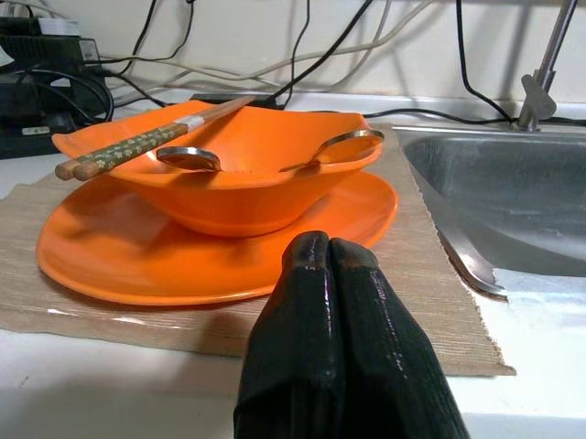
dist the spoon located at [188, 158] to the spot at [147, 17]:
53 cm.
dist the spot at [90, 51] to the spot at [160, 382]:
58 cm.
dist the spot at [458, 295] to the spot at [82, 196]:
24 cm.
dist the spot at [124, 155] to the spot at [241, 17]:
48 cm.
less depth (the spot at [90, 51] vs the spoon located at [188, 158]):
The spoon located at [188, 158].
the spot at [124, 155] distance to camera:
17 cm.
